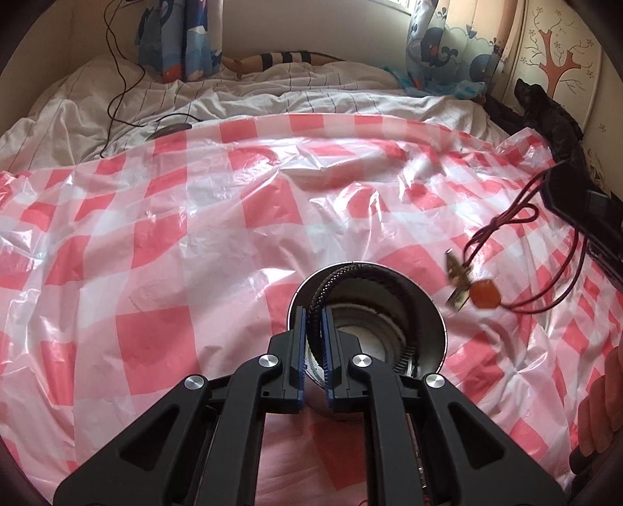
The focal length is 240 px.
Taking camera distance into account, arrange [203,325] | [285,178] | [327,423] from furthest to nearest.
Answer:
[285,178]
[203,325]
[327,423]

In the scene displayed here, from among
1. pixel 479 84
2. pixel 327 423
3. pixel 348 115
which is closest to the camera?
pixel 327 423

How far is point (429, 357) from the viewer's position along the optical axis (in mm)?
122

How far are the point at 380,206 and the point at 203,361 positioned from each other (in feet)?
0.78

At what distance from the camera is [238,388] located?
62 millimetres

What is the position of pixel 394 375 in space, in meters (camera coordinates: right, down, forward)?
(0.028, 0.040, 0.069)

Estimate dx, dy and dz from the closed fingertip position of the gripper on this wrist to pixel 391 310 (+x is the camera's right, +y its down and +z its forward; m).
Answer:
(0.054, 0.002, 0.017)

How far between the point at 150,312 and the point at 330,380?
13.2 centimetres

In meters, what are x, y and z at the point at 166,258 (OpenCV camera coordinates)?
(-0.108, 0.004, 0.159)

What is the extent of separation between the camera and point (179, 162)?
0.916ft

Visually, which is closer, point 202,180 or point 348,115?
point 202,180

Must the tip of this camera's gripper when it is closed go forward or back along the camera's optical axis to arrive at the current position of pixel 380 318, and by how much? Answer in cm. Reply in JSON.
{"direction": "forward", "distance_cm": 2.0}

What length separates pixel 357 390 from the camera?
0.219 feet

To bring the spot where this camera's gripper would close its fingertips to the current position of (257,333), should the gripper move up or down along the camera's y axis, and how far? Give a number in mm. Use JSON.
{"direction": "down", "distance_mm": 20}

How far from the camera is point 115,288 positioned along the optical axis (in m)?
0.14

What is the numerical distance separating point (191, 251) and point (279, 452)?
0.15 meters

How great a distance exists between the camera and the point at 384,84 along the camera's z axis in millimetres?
670

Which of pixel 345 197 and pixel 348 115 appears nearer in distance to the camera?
pixel 345 197

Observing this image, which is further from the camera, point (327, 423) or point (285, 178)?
point (285, 178)

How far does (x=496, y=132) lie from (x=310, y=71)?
2.235 feet

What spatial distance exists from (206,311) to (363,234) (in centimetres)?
16.2

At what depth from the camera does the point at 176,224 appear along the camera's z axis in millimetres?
198

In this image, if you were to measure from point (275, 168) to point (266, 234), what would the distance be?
0.09 m

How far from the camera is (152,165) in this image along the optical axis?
279mm

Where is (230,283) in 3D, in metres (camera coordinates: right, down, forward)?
(-0.059, 0.022, 0.172)

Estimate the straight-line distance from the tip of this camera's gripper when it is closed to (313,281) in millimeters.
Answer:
21

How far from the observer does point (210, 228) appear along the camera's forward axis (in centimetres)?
18.4
